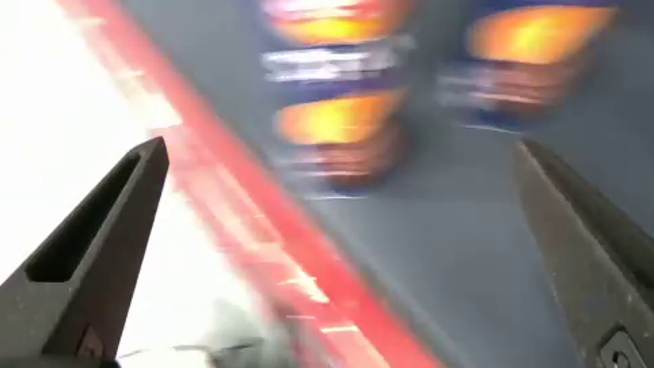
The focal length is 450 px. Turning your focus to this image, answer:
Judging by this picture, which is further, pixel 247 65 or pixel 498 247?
pixel 247 65

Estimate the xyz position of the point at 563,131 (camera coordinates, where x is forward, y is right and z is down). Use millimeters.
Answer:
(296, 152, -34)

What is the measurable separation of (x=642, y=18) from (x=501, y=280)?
238 mm

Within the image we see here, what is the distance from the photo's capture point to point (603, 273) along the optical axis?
87 mm

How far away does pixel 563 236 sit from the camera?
3.97 inches

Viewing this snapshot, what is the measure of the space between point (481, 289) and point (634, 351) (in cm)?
17.3

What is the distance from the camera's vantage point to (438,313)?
242 mm

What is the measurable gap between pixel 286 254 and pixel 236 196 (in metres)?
0.06

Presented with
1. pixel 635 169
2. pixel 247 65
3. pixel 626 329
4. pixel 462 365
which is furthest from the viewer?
pixel 247 65

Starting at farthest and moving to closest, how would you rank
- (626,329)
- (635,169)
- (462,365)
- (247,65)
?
(247,65), (635,169), (462,365), (626,329)

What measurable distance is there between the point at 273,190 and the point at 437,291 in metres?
0.12

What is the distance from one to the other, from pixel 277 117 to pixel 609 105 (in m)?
0.22

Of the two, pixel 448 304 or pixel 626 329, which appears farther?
pixel 448 304

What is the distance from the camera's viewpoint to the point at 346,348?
25.6 centimetres

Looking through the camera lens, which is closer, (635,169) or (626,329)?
(626,329)

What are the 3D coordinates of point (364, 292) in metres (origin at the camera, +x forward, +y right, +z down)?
(0.254, 0.020, 0.061)

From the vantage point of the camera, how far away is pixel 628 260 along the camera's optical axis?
0.283 ft

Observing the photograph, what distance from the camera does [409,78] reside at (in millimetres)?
331

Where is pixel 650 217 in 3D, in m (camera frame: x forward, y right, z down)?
(0.263, 0.182, 0.019)

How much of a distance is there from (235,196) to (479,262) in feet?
0.53

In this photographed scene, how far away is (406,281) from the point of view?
25.1 cm

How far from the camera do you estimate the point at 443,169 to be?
0.945 ft

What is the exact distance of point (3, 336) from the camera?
0.07m
